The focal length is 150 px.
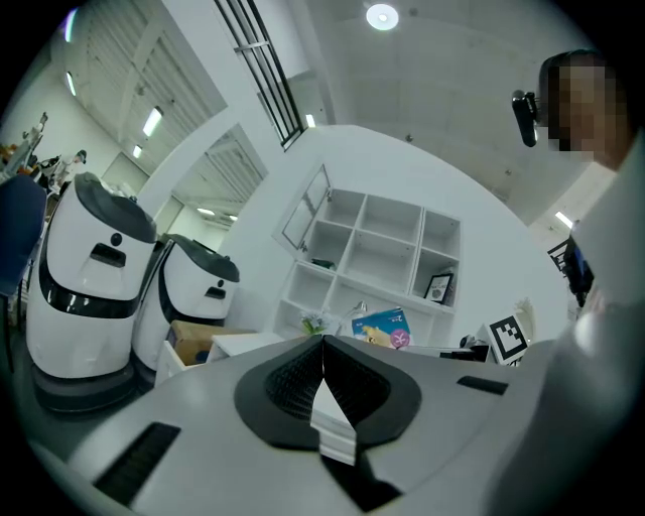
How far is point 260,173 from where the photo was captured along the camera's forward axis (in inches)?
75.15

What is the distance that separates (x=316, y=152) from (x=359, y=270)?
1.70 meters

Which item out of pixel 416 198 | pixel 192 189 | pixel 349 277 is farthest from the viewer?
pixel 192 189

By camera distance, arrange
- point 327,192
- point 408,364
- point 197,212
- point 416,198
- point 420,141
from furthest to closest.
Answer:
point 197,212 → point 420,141 → point 416,198 → point 327,192 → point 408,364

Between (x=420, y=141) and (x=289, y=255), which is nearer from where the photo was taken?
(x=289, y=255)

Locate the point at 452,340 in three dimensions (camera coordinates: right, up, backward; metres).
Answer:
(0.680, -0.413, -0.585)

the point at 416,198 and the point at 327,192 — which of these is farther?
the point at 416,198

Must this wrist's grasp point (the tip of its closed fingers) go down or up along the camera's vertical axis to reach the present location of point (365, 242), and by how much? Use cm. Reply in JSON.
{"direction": "up", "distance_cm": 17.8}

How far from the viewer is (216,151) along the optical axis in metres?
1.77

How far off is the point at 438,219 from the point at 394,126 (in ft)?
12.93

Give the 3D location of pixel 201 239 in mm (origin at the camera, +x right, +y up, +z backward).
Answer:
(-4621, 813, -5010)

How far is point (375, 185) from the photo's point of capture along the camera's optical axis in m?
1.34

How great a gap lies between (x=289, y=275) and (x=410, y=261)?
747 mm

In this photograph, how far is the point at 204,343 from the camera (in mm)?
552

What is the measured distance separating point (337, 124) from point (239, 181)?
8.552 ft

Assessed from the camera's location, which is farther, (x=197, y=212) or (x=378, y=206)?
(x=197, y=212)

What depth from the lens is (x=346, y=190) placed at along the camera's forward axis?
107.8 cm

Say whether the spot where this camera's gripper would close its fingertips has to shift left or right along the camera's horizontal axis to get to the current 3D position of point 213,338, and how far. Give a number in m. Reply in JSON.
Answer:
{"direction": "left", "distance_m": 0.443}

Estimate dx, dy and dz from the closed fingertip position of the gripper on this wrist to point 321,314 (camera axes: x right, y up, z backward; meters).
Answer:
(0.000, -0.179, -0.512)

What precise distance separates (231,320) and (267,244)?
30.15 inches

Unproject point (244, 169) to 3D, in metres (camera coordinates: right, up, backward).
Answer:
(-1.315, 1.575, -2.260)

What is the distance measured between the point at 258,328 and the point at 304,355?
4.001ft

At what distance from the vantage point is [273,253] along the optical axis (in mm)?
1329

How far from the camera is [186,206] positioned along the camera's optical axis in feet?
14.12

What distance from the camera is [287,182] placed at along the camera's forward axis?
65.66 inches

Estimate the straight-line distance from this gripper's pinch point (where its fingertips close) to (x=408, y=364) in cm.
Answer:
6.0

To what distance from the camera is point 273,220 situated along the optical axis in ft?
4.87
